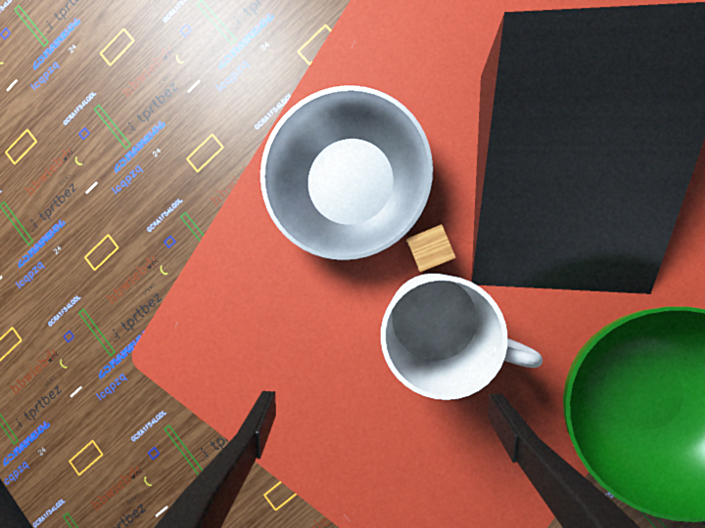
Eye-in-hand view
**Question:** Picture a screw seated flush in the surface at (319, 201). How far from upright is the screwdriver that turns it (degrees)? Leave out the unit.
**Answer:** 1

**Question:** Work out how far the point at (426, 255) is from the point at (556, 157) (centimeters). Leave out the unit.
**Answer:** 12.4

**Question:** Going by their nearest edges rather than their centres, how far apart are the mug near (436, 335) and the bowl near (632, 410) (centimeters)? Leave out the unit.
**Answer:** 2.7

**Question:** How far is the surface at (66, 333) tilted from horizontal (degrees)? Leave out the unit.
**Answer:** 0

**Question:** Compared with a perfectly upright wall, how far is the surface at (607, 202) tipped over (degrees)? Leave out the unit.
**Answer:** 65

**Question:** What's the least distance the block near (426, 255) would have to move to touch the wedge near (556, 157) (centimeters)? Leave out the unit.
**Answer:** 1.8

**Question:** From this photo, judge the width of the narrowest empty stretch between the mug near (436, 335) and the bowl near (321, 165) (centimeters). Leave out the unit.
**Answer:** 3.4

